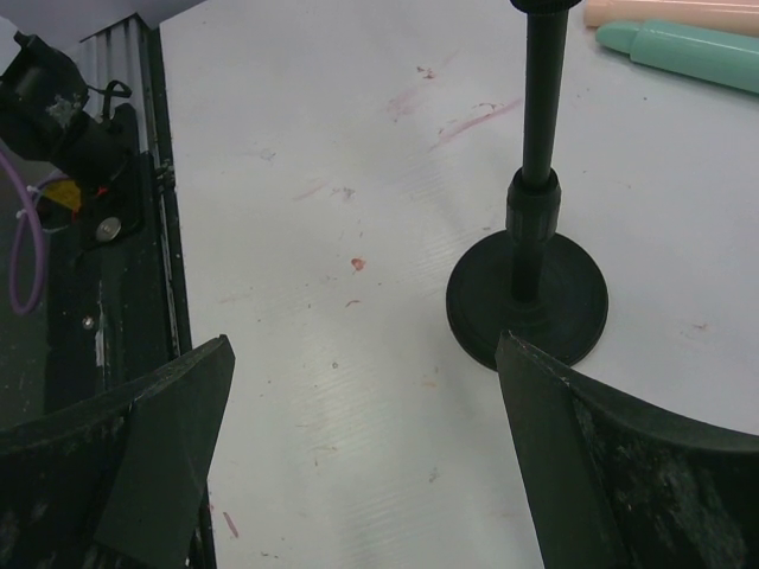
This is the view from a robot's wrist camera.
Check whether the stand located at <528, 283> sits less than 300 millimetres away from the jaw tips. (Y/N) Y
